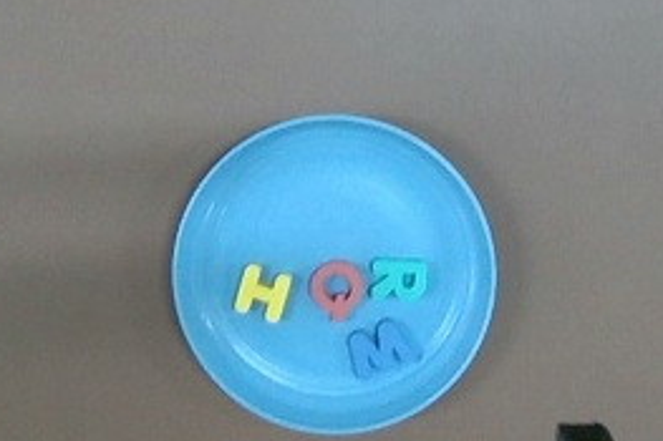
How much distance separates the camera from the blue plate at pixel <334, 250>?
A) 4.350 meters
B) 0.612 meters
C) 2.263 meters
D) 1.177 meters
B
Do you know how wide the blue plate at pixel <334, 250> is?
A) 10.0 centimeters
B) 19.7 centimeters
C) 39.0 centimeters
B
